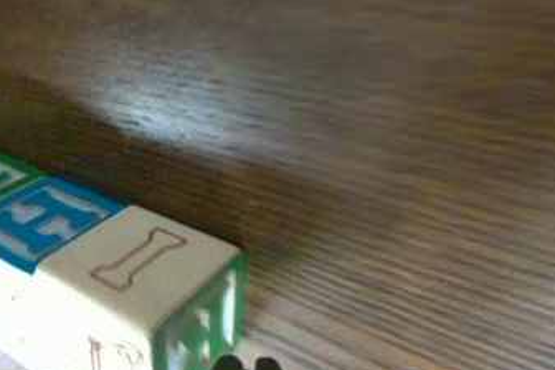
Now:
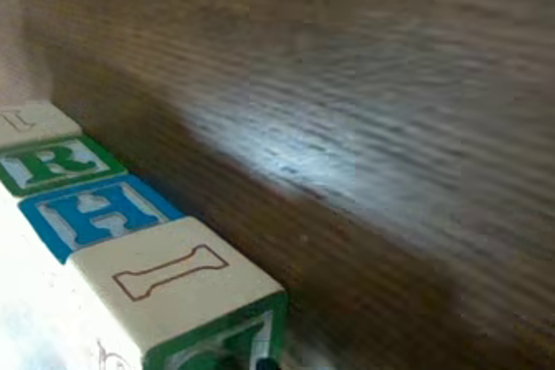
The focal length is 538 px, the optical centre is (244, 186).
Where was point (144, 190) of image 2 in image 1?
[72, 190]
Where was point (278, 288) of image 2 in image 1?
[235, 249]
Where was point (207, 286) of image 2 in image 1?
[178, 263]
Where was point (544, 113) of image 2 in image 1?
[443, 79]
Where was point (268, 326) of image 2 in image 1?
[232, 284]
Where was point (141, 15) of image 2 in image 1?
[42, 22]
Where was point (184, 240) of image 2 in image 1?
[137, 228]
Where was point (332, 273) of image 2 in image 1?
[283, 227]
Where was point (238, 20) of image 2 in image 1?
[160, 22]
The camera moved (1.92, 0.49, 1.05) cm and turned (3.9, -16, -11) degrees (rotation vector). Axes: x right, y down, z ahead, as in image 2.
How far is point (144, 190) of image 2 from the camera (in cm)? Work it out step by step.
Same point in image 1: (72, 190)
Lens distortion: small
Without the rotation = (72, 190) rotated by (-3.9, 16, 11) degrees = (226, 208)
Shift in x = 226 - 144 = 82 px
Pixels from centre = 226 - 244 = -18 px
Depth = (focal length * move right - pixels from centre * move ahead) / shift = (538 * 1.92 - (-18) * 1.05) / 82 = (1032.96 - (-18.9)) / 82 = 1051.86 / 82 = 12.8 cm
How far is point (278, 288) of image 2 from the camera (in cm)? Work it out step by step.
Same point in image 1: (235, 249)
Lens distortion: small
Without the rotation = (235, 249) rotated by (-3.9, 16, 11) degrees = (372, 301)
Shift in x = 372 - 278 = 94 px
Pixels from centre = 372 - 244 = 128 px
Depth = (focal length * move right - pixels from centre * move ahead) / shift = (538 * 1.92 - 128 * 1.05) / 94 = (1032.96 - 134.4) / 94 = 898.56 / 94 = 9.6 cm
